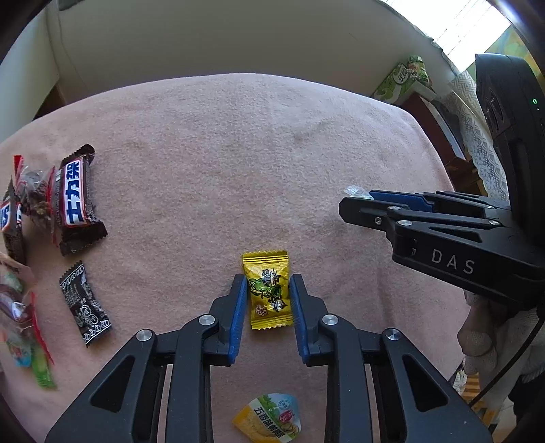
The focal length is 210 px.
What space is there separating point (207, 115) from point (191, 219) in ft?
0.311

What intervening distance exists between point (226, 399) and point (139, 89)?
272 mm

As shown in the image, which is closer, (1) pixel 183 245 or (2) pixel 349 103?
(1) pixel 183 245

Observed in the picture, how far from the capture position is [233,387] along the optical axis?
99 mm

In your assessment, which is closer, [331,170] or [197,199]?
[197,199]

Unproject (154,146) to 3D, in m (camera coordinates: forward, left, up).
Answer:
(0.136, 0.087, 0.061)

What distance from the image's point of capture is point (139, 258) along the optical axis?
0.111 meters

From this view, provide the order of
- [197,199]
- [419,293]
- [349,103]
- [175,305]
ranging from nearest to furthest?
[175,305]
[197,199]
[419,293]
[349,103]

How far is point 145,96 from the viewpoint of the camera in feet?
0.484

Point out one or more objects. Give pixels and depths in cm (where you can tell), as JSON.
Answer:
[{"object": "brown chocolate bar", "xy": [78, 199]}, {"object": "black sachet", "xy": [84, 303]}, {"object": "pink-clothed desk", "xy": [218, 143], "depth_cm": 15.1}, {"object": "yellow candy", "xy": [268, 289], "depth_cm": 11.7}, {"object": "yellow-green packet", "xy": [269, 420]}]

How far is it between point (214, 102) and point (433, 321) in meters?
0.303

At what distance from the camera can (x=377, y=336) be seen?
0.224 feet

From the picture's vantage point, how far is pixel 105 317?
9.0cm

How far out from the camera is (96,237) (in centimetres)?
10.3

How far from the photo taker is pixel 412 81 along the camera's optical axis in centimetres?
49.9

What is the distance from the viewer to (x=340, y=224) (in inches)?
6.02

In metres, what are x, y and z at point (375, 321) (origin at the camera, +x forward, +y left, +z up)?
(0.133, -0.082, -0.073)

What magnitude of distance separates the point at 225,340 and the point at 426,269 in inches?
3.28
